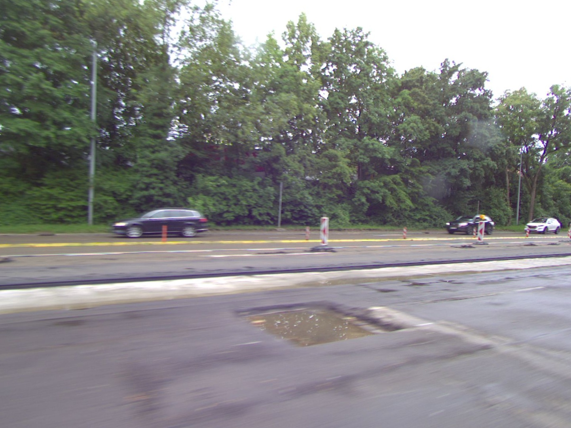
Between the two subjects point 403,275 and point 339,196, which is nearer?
point 403,275

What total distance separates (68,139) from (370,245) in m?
16.1

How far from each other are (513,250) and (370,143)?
17.3m

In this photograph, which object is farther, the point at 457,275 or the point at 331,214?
the point at 331,214

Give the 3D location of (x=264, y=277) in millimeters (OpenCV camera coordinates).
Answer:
(-494, 1404, 9011)

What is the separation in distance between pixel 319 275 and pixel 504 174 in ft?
144

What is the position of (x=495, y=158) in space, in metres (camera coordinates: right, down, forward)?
(21.01, -5.31, 39.21)

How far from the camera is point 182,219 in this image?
19.9 metres

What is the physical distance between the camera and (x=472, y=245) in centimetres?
1849

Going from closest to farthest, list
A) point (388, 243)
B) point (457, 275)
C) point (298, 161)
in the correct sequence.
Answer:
point (457, 275) → point (388, 243) → point (298, 161)

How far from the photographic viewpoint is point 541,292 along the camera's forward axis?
319 inches

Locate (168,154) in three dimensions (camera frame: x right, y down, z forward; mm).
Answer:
(-6743, -3311, 22442)

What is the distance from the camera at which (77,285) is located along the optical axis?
732 centimetres

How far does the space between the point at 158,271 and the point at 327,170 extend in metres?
23.5

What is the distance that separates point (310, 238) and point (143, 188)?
11374 mm

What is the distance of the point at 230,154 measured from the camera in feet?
94.1

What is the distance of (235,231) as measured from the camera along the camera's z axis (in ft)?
78.3

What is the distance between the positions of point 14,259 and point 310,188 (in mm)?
22866

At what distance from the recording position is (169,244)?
14732mm

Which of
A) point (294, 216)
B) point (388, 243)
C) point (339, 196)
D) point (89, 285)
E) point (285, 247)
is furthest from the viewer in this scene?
point (339, 196)

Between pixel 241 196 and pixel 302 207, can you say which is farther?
pixel 302 207

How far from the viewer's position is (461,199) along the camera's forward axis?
3858cm

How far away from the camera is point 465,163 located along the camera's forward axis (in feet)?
121
